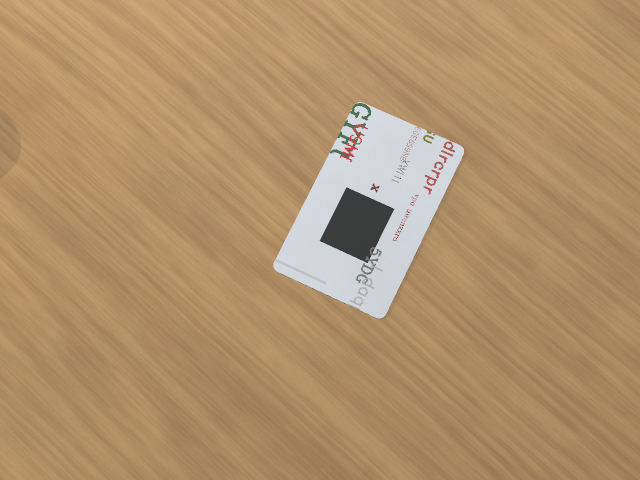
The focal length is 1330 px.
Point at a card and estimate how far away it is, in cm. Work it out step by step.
Pixel: (369, 210)
Endpoints: (326, 294), (410, 123)
Apparent size = sqrt((410 - 326)^2 + (294 - 123)^2) = 191 px
Physical size: about 8.6 cm
Distance = focal length * physical size / apparent size = 1330 * 8.6 / 191 = 59.9 cm
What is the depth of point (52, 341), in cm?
58.0
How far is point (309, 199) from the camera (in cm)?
58.8
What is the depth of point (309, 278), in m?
0.579
